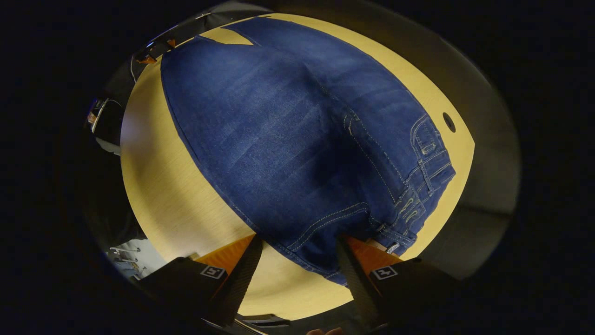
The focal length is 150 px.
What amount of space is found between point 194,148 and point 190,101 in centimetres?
7.7

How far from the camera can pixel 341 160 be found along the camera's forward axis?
0.495ft

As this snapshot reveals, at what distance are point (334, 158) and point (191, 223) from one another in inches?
7.94

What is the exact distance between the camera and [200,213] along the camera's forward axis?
5.78 inches

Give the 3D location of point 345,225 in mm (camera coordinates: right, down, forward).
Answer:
(51, 67, 145)

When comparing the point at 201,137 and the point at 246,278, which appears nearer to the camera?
the point at 246,278

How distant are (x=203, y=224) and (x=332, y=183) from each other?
6.47 inches

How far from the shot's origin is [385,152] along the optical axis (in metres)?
0.148

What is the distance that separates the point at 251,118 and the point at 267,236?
0.144 meters

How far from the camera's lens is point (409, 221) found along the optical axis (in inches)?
5.59

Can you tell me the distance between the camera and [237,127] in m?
0.142

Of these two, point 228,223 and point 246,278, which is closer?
point 246,278

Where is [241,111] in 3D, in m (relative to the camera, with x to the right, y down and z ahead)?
(-0.063, -0.074, 0.142)

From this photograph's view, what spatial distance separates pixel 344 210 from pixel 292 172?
70mm

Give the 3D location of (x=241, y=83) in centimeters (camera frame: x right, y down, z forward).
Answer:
(-6.9, -11.9, 14.1)

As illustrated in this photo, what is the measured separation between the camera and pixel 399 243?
0.448 ft

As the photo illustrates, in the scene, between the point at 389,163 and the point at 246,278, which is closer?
the point at 246,278

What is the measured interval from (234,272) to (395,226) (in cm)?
17.5

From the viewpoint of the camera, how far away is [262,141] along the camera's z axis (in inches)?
5.65

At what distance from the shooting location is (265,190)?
14.4 cm

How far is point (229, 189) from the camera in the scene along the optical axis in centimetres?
14.4
